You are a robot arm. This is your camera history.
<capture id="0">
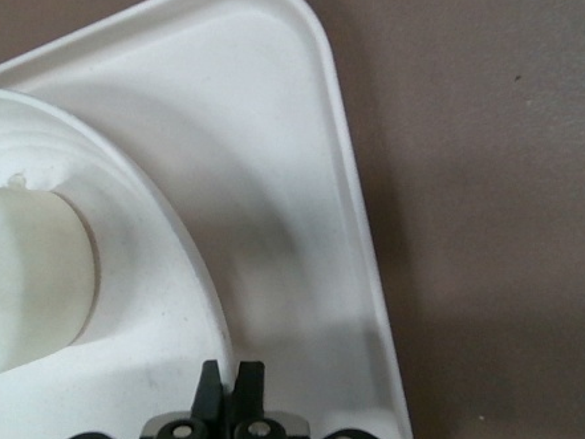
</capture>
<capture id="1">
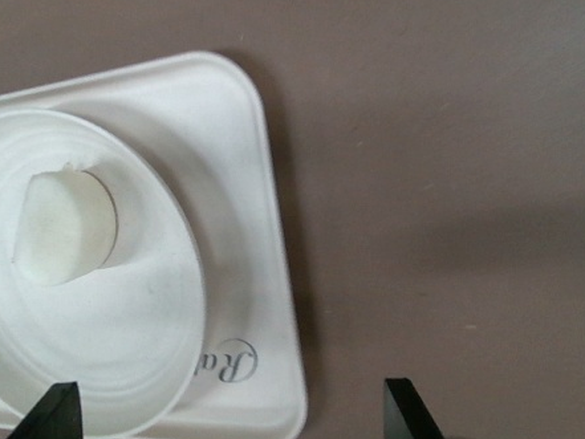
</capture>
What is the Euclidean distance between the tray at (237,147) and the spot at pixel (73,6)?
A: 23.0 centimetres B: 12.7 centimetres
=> B
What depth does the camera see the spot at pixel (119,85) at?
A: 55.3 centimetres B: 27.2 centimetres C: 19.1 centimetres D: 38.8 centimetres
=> B
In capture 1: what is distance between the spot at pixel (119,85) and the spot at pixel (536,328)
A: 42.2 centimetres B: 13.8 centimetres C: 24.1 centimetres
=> C
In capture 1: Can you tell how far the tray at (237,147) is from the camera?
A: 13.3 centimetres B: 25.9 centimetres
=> B
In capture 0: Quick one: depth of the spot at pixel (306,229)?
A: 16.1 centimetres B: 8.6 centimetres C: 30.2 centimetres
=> A
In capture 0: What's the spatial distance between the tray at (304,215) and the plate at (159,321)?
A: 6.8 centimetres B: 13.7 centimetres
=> A
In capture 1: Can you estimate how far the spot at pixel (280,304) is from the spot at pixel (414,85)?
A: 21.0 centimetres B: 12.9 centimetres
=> B
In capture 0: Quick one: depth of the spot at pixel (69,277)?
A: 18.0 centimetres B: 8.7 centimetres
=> A
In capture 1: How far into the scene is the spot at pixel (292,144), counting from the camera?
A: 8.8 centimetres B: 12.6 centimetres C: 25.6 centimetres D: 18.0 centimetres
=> C
